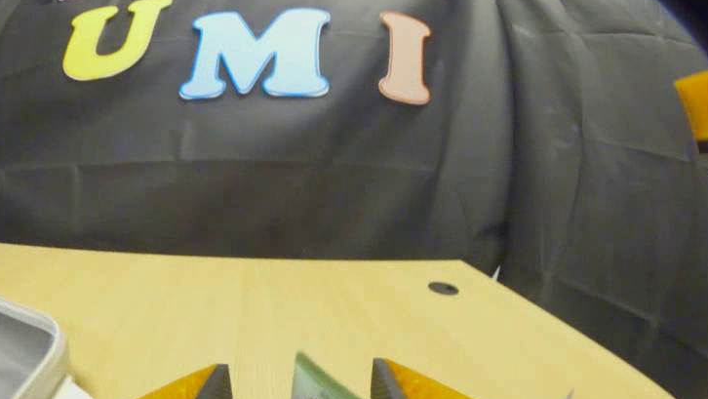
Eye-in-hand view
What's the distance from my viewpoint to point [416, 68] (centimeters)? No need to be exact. 87 cm.
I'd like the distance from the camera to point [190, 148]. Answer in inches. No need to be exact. 28 in.
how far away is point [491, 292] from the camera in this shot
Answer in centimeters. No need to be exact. 59 cm.
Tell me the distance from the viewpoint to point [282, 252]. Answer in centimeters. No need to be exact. 79 cm.
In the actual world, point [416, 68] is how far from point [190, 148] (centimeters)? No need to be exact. 70 cm.
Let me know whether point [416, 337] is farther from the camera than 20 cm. Yes.
